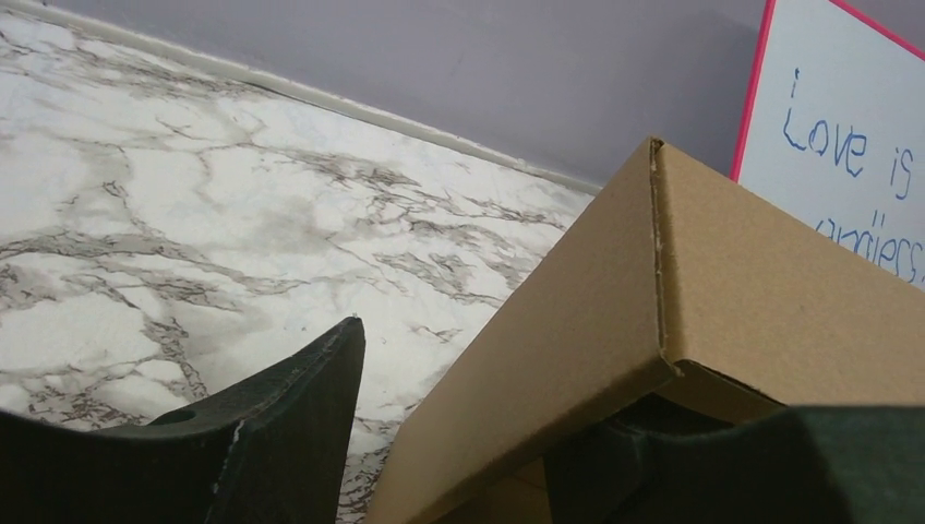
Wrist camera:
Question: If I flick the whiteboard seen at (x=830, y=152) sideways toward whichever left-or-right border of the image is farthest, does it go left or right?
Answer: left

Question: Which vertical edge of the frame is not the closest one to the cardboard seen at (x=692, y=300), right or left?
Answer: left

